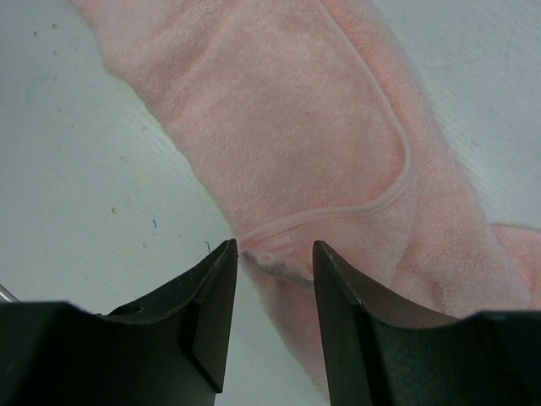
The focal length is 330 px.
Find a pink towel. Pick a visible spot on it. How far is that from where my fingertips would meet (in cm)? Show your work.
Where the fingertips would meet: at (274, 248), depth: about 14.9 cm
Pink towel: at (293, 107), depth: about 18.8 cm
Ahead = object depth - fingertip depth = 18.8 - 14.9 = 3.9 cm
Right of the fingertips: about 1.1 cm
Down from the fingertips: about -7.5 cm
Total distance = sqrt(ahead^2 + right^2 + down^2) = sqrt(3.9^2 + 1.1^2 + (-7.5)^2) = 8.5 cm
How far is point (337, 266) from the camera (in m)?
0.11
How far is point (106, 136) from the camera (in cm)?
21.6
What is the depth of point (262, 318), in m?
0.21
